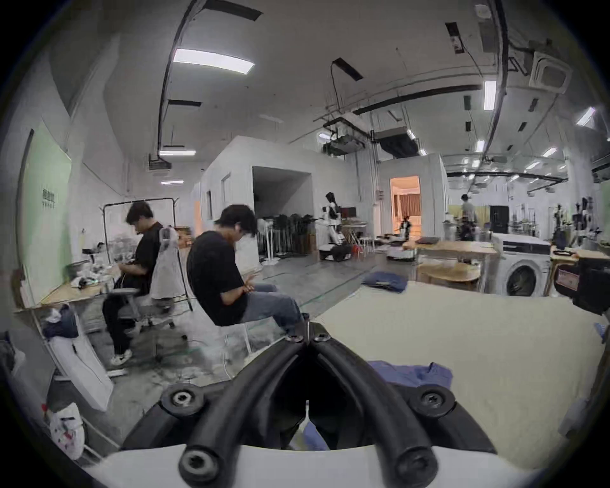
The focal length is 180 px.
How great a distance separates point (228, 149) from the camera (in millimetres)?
3985

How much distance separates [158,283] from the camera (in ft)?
3.687

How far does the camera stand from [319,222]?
4157mm

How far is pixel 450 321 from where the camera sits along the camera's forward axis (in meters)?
0.609

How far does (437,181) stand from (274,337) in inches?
259.46

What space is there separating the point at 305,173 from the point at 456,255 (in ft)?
15.248

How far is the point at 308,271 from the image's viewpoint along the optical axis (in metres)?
3.543

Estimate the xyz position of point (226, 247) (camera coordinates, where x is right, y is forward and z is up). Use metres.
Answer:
(-0.447, 0.961, -0.017)

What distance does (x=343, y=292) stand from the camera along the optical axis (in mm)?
2446

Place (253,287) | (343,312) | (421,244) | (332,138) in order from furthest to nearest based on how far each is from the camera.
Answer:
(332,138) → (421,244) → (253,287) → (343,312)

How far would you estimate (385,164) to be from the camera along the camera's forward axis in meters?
6.083

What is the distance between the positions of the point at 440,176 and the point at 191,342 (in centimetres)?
738.1

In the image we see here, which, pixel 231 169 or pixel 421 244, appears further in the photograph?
pixel 231 169

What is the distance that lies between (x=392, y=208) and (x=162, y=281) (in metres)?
6.923

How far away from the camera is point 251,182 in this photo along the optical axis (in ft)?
13.229

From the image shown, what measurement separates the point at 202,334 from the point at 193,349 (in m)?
0.257

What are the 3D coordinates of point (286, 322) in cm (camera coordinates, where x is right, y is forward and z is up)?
(-14.7, 129.9, -59.9)

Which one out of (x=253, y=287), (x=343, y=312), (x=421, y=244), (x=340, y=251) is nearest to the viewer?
(x=343, y=312)

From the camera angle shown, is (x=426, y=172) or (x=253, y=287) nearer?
(x=253, y=287)

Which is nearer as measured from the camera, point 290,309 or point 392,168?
point 290,309

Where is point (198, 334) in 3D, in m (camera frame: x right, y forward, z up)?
(-1.065, 1.466, -0.894)

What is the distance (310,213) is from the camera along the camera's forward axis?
5388mm

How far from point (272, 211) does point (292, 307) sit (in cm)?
590.3
